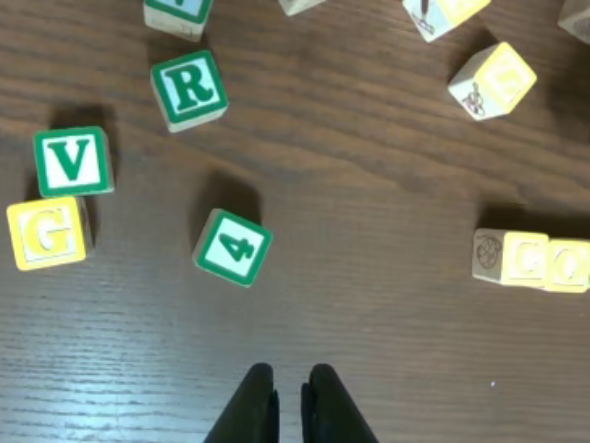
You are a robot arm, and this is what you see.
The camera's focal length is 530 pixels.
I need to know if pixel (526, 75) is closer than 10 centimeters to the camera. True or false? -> false
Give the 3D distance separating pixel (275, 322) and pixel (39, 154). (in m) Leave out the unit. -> 0.150
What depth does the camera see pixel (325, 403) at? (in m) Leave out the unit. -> 0.076
